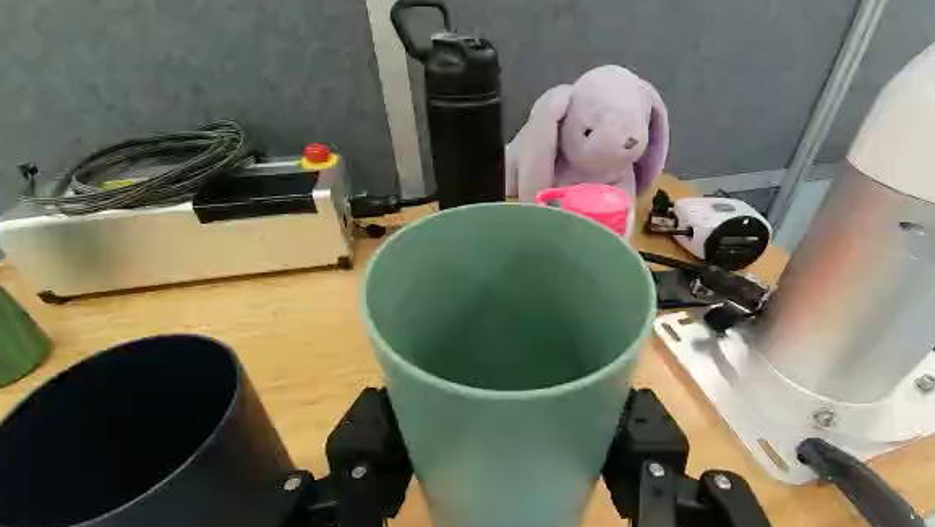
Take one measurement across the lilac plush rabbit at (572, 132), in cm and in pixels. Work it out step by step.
Physical size: about 19.9 cm
Edge pixels: (517, 135), (668, 128)
Size in the image = sqrt((668 - 517)^2 + (135 - 128)^2) = 151 px
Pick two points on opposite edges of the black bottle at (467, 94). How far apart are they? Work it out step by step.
Physical size: about 6.5 cm
Edge pixels: (427, 105), (499, 87)
Size in the image = sqrt((499 - 427)^2 + (105 - 87)^2) = 74 px
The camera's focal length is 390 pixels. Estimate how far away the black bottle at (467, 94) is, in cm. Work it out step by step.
Depth = focal length * physical size / size in the image = 390 * 6.5 / 74 = 34.3 cm
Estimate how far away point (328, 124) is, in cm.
57.4
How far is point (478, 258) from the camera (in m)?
0.131
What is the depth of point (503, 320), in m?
0.148
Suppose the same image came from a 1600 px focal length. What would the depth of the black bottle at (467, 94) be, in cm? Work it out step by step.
Depth = focal length * physical size / size in the image = 1600 * 6.5 / 74 = 140.5 cm
